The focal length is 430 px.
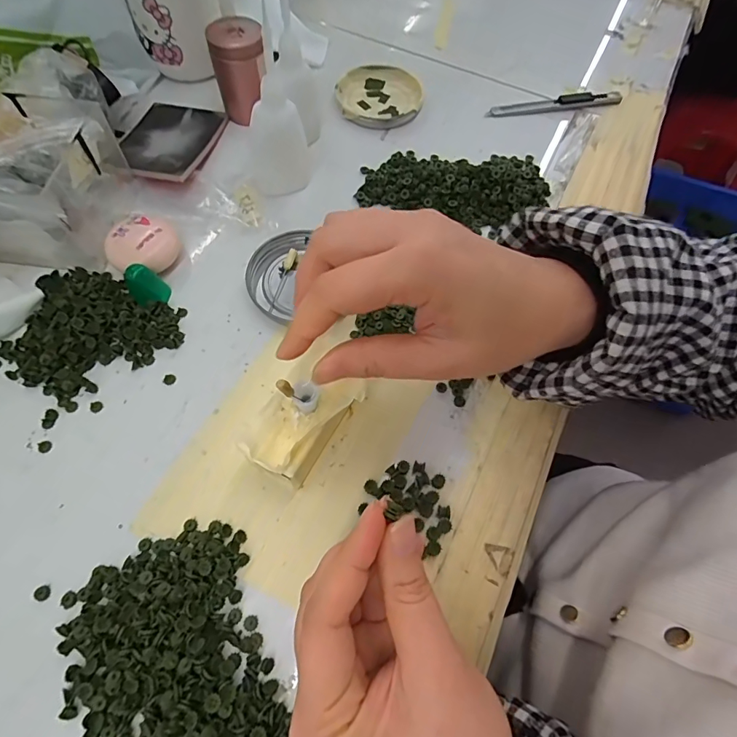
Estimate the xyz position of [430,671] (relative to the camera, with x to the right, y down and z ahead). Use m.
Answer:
(0.022, 0.108, 0.154)

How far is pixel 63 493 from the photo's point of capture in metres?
0.247

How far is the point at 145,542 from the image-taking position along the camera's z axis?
236 millimetres

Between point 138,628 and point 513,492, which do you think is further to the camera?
point 513,492

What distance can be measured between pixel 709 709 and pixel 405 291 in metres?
0.205

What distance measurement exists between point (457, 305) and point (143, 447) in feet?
0.667

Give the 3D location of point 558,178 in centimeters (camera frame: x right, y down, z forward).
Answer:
(16.4, -16.4, 37.4)

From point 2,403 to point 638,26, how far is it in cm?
69.3

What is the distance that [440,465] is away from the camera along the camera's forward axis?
262 mm

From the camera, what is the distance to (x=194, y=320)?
298 mm

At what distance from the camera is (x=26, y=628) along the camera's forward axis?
216 mm

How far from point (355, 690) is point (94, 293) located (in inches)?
11.04

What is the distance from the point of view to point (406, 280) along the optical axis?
0.172 meters

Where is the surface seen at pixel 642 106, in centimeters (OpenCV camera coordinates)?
(26.6, -25.4, 41.9)

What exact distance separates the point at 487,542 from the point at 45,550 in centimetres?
24.1

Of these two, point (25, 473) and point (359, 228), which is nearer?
point (359, 228)

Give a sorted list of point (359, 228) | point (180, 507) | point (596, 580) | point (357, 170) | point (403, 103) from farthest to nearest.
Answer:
point (403, 103) → point (357, 170) → point (596, 580) → point (180, 507) → point (359, 228)

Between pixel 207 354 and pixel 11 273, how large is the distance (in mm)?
156

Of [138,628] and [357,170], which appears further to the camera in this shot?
[357,170]

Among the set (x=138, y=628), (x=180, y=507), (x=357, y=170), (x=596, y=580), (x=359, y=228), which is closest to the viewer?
(x=359, y=228)

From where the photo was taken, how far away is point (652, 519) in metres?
0.285

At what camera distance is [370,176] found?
36.2 cm

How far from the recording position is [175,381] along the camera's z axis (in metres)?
0.278
